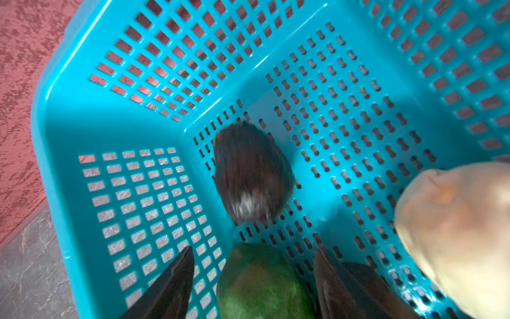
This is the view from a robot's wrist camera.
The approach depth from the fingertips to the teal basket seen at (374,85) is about 3.4 inches.
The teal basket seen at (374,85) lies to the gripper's right.
